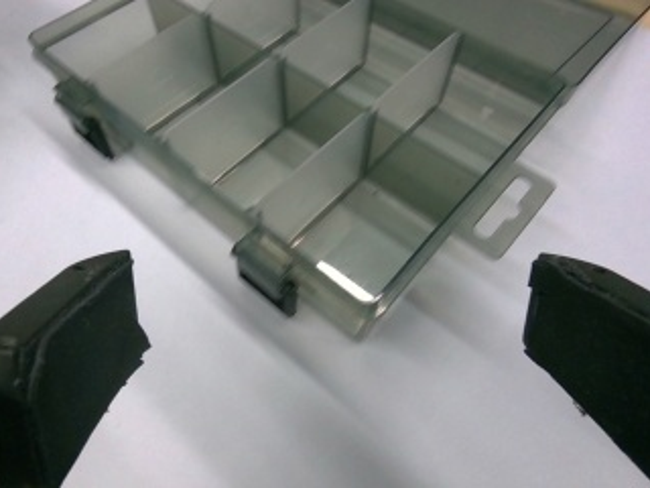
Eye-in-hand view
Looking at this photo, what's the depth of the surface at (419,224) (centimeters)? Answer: About 19.2 centimeters.
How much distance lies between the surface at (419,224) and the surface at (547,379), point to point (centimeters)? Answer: About 7.5 centimeters.
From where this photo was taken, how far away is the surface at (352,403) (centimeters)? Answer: About 15.6 centimeters.
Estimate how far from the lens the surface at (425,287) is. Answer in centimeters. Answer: About 18.0 centimeters.
